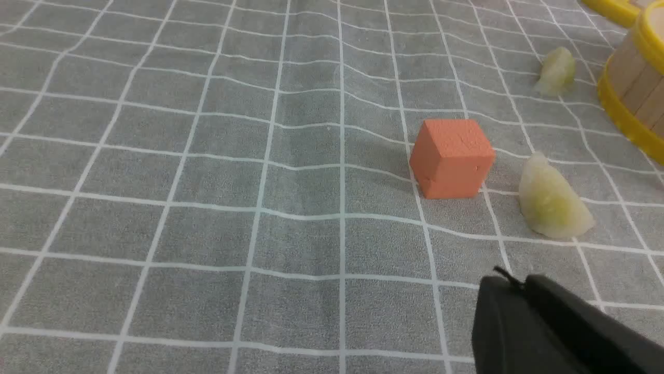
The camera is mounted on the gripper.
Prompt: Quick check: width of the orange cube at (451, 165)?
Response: 52 mm

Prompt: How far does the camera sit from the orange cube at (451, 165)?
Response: 268 mm

